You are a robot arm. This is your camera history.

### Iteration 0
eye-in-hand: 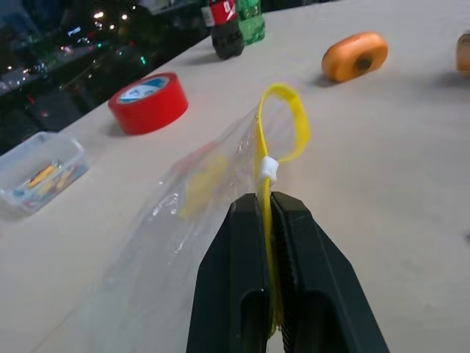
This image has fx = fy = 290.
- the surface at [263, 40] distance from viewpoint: 56.9 cm

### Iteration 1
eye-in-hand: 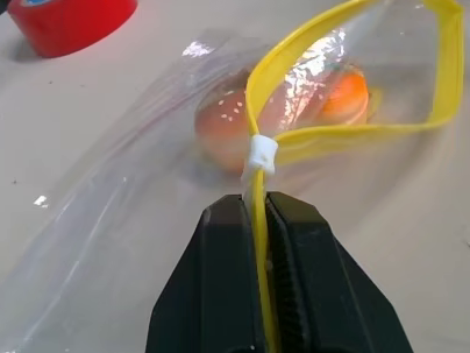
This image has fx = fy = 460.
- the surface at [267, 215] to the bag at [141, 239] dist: 11.6 cm
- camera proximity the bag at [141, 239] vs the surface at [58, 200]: the bag at [141, 239]

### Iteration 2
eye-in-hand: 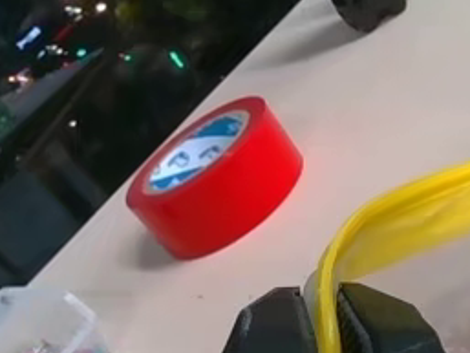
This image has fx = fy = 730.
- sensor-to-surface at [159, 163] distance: 47.9 cm
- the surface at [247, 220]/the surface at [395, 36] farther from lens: the surface at [395, 36]
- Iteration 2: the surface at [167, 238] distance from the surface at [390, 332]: 36.6 cm
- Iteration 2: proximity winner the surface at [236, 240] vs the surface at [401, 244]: the surface at [401, 244]
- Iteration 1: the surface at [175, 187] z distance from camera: 21.0 cm
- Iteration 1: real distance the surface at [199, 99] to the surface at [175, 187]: 6.7 cm
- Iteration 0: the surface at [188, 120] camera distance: 39.0 cm
